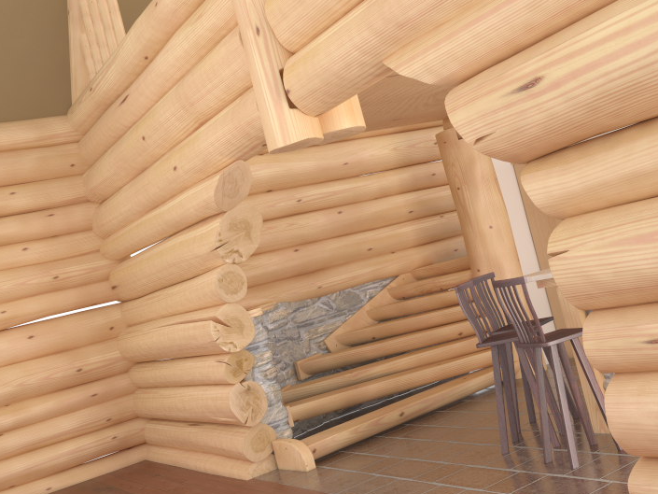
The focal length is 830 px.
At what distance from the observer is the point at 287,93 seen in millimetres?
5687

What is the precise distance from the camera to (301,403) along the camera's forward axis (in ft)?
26.9

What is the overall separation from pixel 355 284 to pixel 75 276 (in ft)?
11.2

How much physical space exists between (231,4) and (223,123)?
0.92 meters

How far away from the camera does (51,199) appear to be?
10.1 m

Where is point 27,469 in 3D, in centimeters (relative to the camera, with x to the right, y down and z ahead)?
(-347, 256, 953)

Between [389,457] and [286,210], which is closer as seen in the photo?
[389,457]

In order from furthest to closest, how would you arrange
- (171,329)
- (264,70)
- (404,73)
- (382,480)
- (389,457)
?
(171,329) → (389,457) → (382,480) → (264,70) → (404,73)

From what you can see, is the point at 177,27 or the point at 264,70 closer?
the point at 264,70

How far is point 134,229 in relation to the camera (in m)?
9.12

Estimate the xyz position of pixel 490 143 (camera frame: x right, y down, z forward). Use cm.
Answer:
(80, -51, 408)

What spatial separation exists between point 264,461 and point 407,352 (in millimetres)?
3052

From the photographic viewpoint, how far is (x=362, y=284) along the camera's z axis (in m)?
10.1

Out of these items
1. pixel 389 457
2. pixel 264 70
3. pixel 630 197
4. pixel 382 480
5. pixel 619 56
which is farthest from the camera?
pixel 389 457

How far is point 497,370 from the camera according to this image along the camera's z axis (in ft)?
20.6

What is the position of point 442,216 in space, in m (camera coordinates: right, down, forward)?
(1.48, -0.40, 10.74)

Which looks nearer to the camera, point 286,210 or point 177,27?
point 177,27

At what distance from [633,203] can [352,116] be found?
2.75 meters

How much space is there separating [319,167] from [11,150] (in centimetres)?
372

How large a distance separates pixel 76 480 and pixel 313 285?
3.64m

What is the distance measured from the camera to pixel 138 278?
936 centimetres

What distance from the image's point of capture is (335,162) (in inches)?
392

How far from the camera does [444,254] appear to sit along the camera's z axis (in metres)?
10.6
